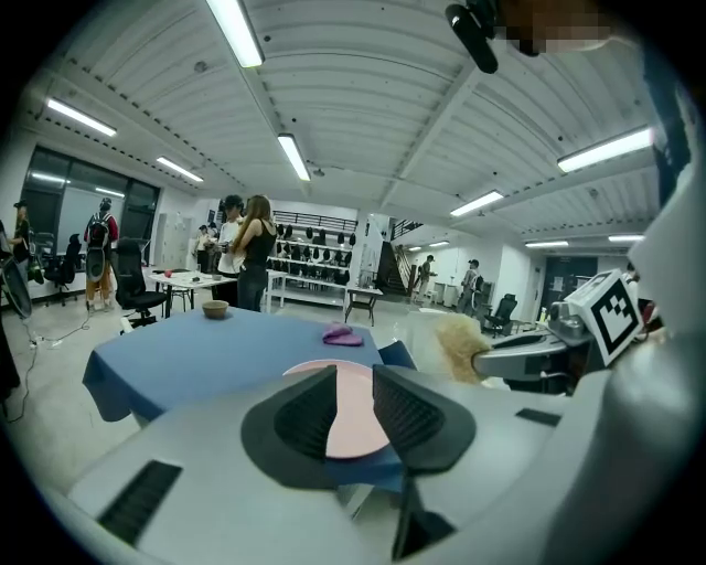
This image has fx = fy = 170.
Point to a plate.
x=353, y=424

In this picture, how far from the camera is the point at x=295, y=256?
roughly 11.5ft

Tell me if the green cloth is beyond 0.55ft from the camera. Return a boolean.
I can't answer that: there isn't a green cloth in the photo.

